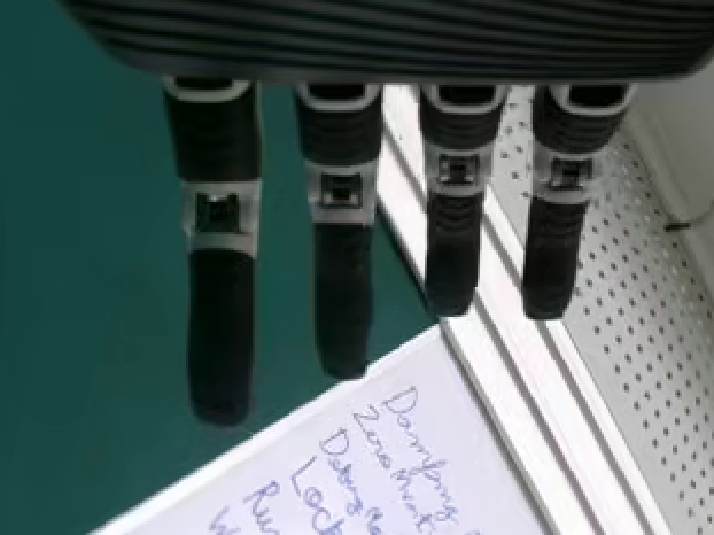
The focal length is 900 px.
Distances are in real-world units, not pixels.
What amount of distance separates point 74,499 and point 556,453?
0.415m

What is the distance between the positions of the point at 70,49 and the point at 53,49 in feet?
0.040

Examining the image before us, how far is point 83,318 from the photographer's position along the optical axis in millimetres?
570

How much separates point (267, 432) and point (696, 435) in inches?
19.85

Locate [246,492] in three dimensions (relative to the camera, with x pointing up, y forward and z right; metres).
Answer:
(-0.152, 0.599, -0.075)

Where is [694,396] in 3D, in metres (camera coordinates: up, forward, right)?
(-0.139, 0.916, 0.360)

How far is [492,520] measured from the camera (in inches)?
27.78

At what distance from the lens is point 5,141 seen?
57.0cm

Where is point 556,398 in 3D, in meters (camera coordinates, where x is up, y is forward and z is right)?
(-0.117, 0.782, 0.176)

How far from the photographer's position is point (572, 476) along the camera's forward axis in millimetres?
761

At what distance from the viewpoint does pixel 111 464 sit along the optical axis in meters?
0.551

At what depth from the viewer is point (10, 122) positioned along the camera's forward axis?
576mm

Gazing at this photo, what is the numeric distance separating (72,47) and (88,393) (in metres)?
0.247

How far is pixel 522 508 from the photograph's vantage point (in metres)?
0.727

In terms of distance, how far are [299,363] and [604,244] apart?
0.406m

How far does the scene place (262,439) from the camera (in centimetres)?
62.0

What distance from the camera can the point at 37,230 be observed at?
56.8 centimetres
